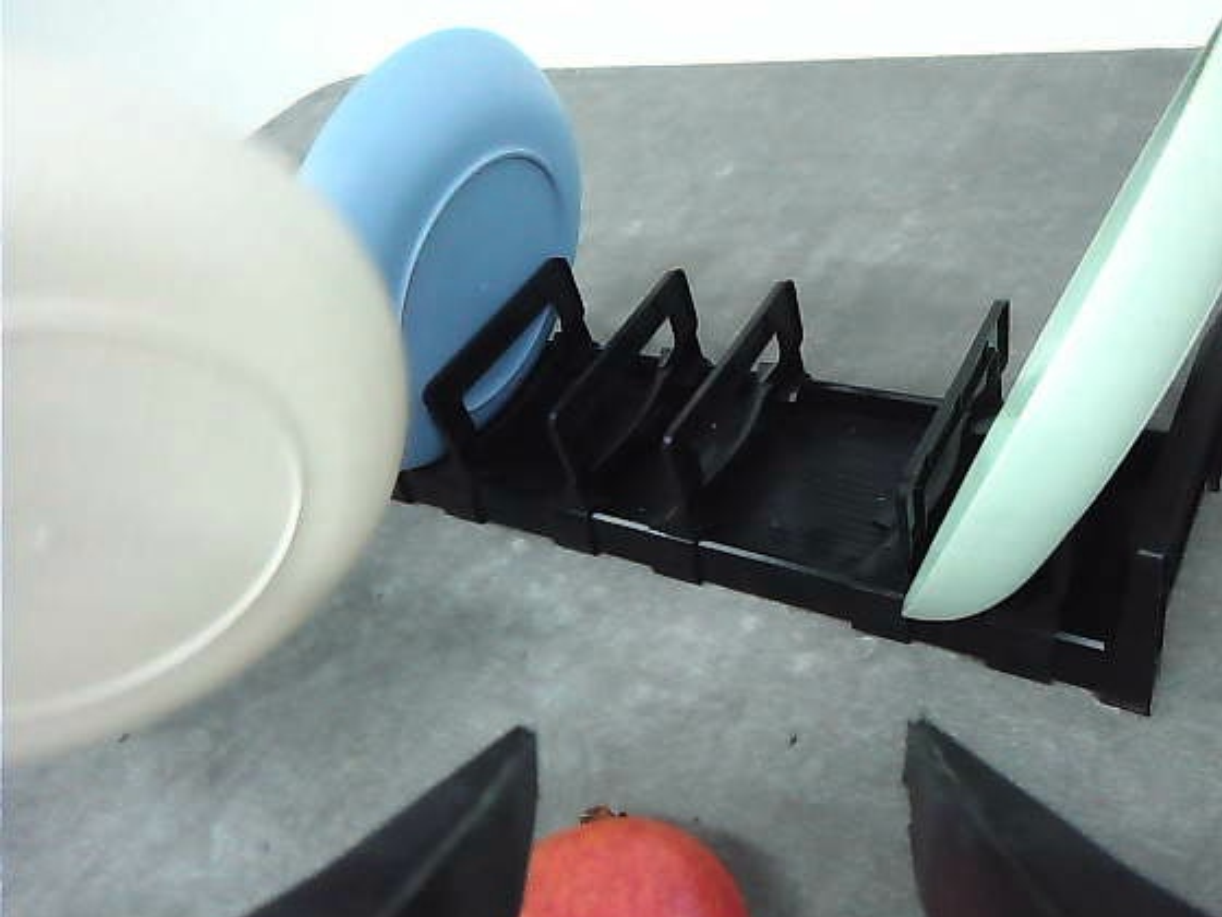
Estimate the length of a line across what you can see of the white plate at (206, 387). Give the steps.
True size ~ 15.6 cm
Edges: (205, 129), (205, 691)
Size in pixels = 691 - 129 = 562 px
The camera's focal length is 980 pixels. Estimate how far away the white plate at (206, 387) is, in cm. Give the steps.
Depth = focal length * true size / size in pixels = 980 * 15.6 / 562 = 27.2 cm
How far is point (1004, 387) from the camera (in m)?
0.448
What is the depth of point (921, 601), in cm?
28.4
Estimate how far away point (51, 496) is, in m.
0.244
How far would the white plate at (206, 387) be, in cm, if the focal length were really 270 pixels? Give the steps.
Depth = focal length * true size / size in pixels = 270 * 15.6 / 562 = 7.5 cm
